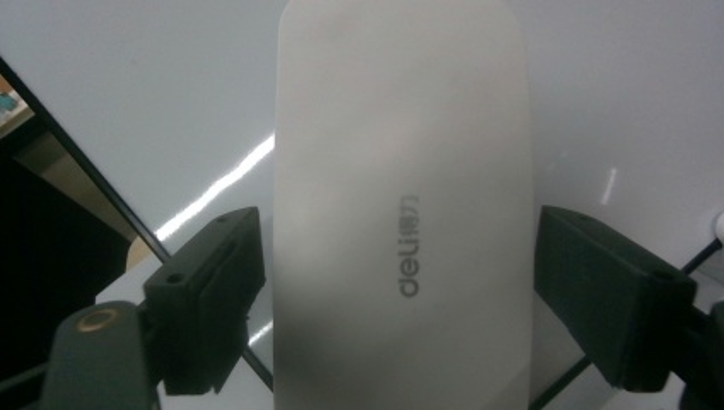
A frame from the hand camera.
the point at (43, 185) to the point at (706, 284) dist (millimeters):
1229
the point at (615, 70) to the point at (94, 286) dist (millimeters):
1310
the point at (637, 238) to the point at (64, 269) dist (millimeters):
1262
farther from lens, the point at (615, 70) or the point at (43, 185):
point at (43, 185)
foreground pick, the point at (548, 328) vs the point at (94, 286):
point at (548, 328)
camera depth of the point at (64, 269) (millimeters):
993
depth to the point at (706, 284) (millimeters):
130
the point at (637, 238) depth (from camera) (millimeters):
115
